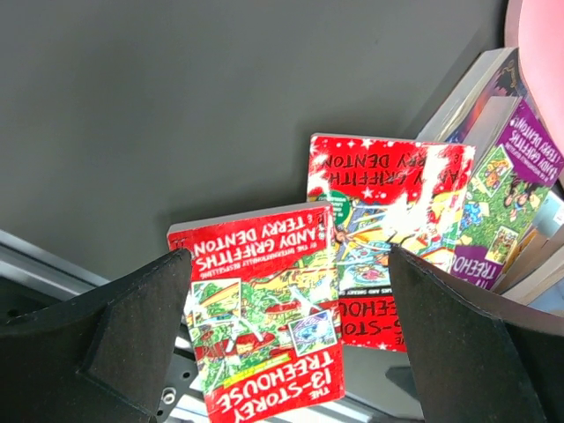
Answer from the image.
<question>If you faced the camera, which of your ears, right or left, would be farther from the red book at (397, 191)?
(A) left
(B) right</question>
<answer>(B) right</answer>
<question>In this photo, which edge of the purple Treehouse book at (522, 165) faces toward the red book at (397, 191): right or left?
(A) right
(B) left</question>
<answer>(B) left</answer>
<question>Sweeping left in the camera image, does the gripper travel toward or away from the purple Treehouse book at (522, 165)?
(A) away from
(B) toward</question>
<answer>(A) away from</answer>
